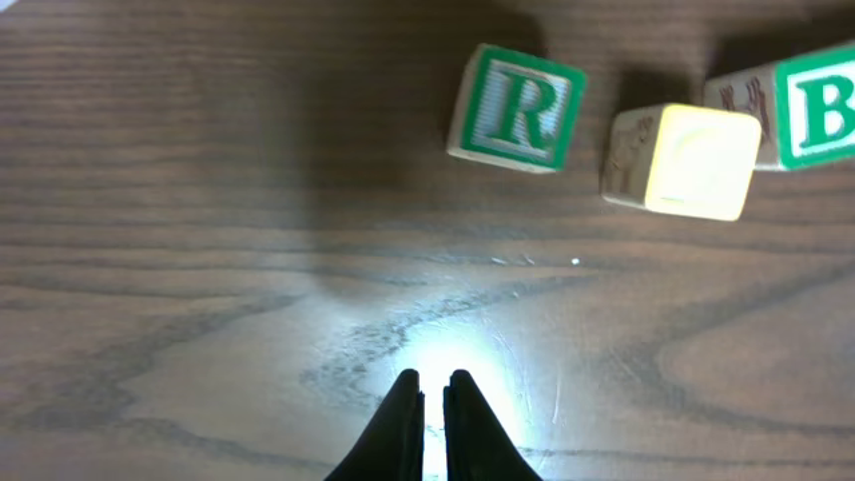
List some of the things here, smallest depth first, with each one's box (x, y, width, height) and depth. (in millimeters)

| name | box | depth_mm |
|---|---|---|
| green letter block | [449, 45, 136, 129] | 116 |
| green letter block | [775, 44, 80, 126] | 120 |
| yellow wooden block | [603, 104, 158, 116] | 121 |

